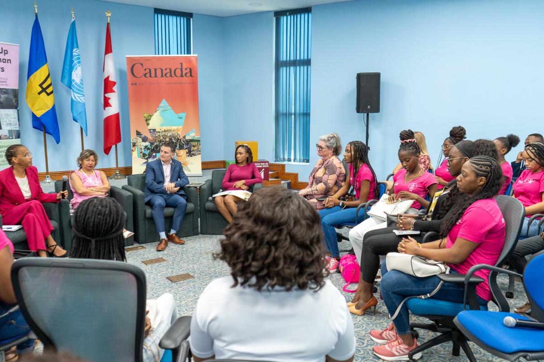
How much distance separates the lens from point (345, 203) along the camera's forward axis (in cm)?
471

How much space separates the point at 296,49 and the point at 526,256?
18.4ft

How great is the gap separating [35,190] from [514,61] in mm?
6534

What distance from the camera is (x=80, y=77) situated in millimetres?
7087

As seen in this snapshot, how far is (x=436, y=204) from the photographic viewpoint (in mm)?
3407

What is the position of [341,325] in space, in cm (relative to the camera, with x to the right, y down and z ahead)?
(21, 44, 136)

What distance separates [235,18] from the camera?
29.2 ft

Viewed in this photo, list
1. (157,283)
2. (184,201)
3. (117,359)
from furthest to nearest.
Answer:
(184,201) → (157,283) → (117,359)

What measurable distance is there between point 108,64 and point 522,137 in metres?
6.52

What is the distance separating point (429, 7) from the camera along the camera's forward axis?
6996 mm

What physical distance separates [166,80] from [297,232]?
6.85 metres

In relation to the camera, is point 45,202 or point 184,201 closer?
point 45,202

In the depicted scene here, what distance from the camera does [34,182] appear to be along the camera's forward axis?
460cm

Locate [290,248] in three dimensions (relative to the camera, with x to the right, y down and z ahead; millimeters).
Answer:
(56, 200, 1327)

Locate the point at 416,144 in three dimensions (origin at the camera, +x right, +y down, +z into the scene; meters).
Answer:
(1.28, -0.33, 3.99)

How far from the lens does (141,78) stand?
756cm

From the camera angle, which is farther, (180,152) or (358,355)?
(180,152)

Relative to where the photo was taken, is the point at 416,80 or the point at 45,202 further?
the point at 416,80

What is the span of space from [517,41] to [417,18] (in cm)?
149

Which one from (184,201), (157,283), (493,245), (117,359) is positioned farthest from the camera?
(184,201)

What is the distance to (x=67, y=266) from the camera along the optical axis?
1.44 m

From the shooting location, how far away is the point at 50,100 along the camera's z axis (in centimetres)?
682

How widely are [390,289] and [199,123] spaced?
6498 mm
